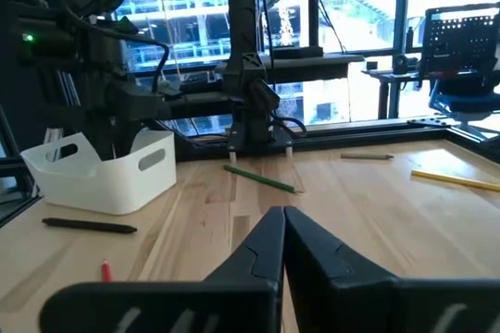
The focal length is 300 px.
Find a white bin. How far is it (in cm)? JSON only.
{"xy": [108, 186], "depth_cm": 37.9}
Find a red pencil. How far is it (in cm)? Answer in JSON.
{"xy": [106, 271], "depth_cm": 29.1}
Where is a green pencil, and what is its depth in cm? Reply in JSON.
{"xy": [280, 185], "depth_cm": 44.2}
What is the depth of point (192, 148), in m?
0.578
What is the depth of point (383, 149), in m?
0.560
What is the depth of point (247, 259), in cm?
6.6
